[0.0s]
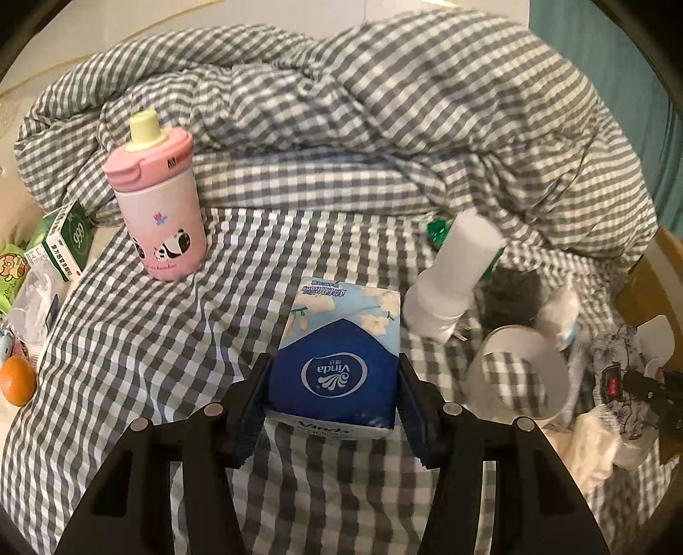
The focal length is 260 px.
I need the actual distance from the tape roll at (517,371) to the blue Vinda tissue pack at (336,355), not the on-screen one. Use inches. 6.6 inches
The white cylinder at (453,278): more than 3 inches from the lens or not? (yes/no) Yes
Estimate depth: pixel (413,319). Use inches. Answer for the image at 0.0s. 7.4 inches
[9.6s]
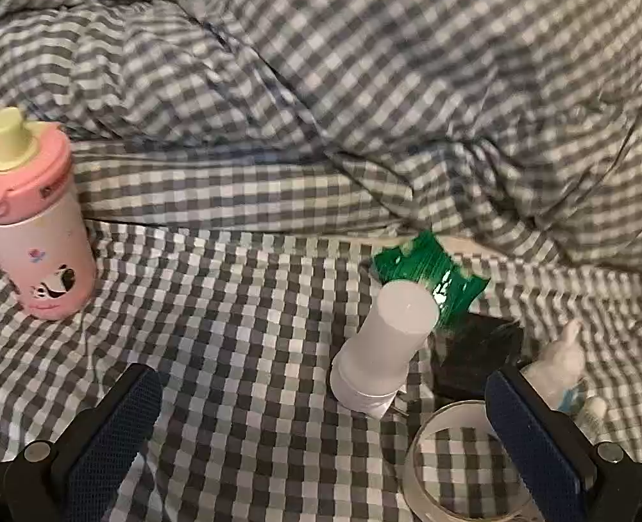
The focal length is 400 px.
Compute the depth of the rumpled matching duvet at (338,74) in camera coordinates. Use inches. 10.0 inches
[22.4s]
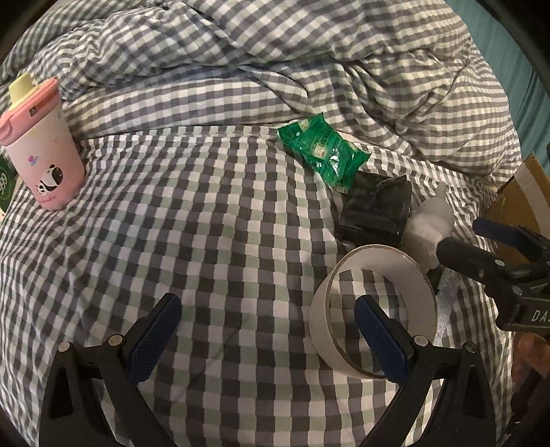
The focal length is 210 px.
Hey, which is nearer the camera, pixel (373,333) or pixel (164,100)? Pixel (373,333)
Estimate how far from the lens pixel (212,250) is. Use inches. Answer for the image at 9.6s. 12.8 inches
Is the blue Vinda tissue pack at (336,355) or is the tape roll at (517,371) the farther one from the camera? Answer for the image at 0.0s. The tape roll
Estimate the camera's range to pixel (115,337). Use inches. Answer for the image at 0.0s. 6.4 inches
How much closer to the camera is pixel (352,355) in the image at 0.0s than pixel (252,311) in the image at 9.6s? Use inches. 7.3 inches
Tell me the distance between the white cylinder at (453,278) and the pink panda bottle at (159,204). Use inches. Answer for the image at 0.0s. 8.9 inches
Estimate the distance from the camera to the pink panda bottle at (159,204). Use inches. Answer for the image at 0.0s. 6.9 inches
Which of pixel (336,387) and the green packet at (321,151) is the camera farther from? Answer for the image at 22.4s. The green packet at (321,151)
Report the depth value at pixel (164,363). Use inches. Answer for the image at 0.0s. 6.2 inches
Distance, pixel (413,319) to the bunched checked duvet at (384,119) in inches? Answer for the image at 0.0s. 7.5 inches
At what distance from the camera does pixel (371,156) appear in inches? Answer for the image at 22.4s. 8.6 inches
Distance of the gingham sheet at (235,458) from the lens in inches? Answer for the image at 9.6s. 8.2 inches
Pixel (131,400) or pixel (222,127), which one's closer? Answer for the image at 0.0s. Pixel (131,400)
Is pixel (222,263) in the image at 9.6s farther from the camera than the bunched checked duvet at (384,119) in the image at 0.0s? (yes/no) Yes
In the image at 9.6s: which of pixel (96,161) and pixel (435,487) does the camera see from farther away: Pixel (96,161)
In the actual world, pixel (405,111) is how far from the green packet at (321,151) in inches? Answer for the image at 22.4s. 5.8 inches
